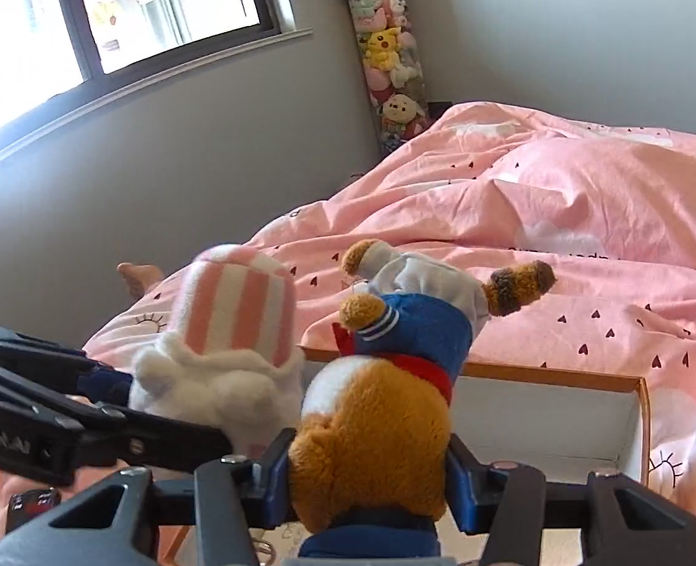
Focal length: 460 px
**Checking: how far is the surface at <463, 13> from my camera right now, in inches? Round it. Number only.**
70

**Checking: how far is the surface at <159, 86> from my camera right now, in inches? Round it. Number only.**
54

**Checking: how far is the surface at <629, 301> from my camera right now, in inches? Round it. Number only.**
18

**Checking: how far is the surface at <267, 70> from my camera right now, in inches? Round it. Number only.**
66

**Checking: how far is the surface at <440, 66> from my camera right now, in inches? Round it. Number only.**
79

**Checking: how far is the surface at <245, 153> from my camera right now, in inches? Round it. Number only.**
66

